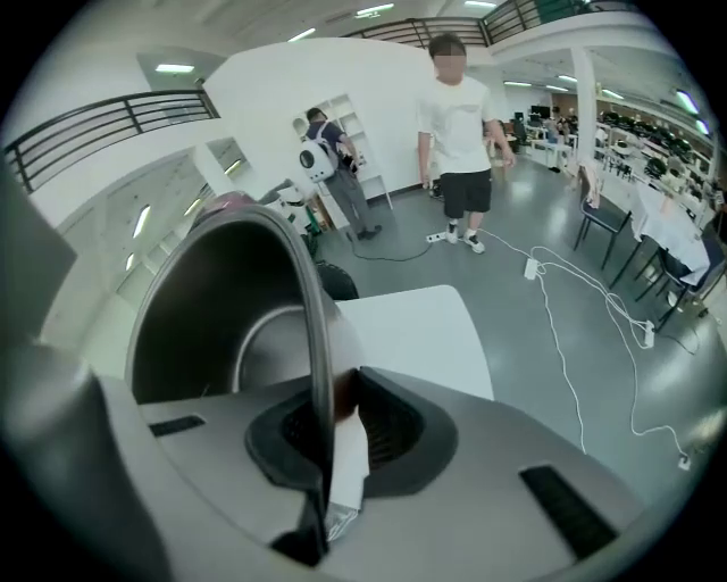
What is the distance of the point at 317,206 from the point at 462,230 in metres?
2.234

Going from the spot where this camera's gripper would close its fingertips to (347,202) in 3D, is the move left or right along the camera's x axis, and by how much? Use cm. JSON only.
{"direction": "left", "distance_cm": 17.3}

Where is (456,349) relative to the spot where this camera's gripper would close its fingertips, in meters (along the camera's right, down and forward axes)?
(0.246, 0.106, 0.281)

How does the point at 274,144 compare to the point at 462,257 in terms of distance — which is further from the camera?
the point at 274,144

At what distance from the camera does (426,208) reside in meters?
2.321

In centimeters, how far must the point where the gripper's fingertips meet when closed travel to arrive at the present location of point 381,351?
38.3

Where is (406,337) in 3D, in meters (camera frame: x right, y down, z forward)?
(0.126, 0.142, 0.464)

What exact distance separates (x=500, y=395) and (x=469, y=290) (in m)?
0.797

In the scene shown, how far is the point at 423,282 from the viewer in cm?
149.7

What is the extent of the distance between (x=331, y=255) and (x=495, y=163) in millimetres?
3205

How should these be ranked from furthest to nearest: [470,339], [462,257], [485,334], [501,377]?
[462,257]
[485,334]
[501,377]
[470,339]

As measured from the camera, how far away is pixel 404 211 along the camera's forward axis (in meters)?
2.469

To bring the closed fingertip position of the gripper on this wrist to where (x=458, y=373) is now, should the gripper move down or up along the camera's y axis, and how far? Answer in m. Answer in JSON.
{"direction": "down", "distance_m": 0.152}

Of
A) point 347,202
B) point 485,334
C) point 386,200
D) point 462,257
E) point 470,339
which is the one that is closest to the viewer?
point 470,339

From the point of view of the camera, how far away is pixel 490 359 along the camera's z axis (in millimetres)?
884

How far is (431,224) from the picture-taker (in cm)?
202.4

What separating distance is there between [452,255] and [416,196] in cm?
173.0

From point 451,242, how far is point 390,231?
0.863 meters

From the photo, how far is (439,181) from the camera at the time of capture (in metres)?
2.728

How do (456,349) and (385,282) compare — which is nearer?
(456,349)

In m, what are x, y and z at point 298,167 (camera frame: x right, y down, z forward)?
(-1.112, -2.100, 2.581)

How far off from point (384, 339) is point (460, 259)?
1399 mm

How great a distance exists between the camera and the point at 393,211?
8.561 feet

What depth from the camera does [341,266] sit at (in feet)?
6.980

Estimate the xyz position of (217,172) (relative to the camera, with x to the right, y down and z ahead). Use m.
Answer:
(-2.255, -1.797, 1.918)

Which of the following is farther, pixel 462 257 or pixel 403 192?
pixel 403 192

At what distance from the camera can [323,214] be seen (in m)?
2.799
